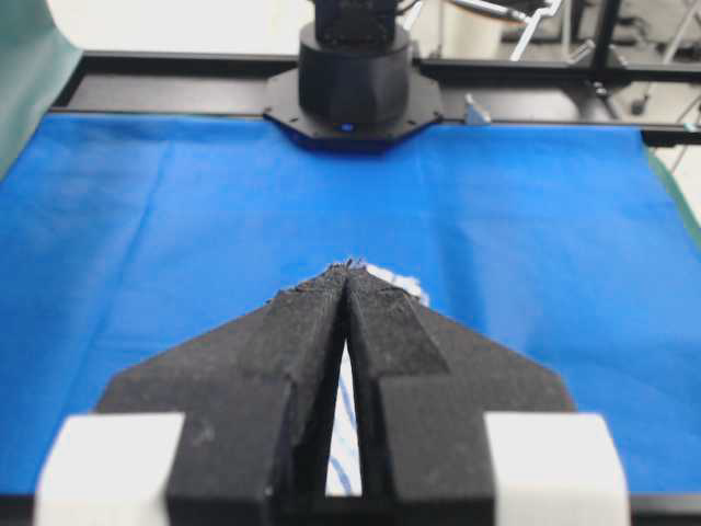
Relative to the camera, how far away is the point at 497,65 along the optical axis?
95.2cm

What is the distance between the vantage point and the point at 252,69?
956 millimetres

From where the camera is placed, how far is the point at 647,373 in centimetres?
9.4

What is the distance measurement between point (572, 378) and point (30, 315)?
1.719ft

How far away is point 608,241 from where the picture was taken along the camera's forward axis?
65.1cm

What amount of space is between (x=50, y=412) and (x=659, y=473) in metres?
0.08

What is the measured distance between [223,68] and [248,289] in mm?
480

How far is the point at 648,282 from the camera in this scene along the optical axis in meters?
0.60

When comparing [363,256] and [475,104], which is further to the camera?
[475,104]

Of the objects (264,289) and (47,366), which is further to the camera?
(264,289)

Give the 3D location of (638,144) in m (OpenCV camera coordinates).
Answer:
(0.346, -0.131, 0.802)

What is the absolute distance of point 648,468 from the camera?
8.9 cm

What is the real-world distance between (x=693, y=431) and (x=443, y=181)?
2.172 ft

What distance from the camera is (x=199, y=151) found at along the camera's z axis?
783mm

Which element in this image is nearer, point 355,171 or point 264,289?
point 264,289

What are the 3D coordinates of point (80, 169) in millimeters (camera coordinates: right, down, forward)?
(-278, -95, 750)

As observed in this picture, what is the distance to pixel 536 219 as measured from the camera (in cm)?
68.1

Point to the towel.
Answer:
(400,283)
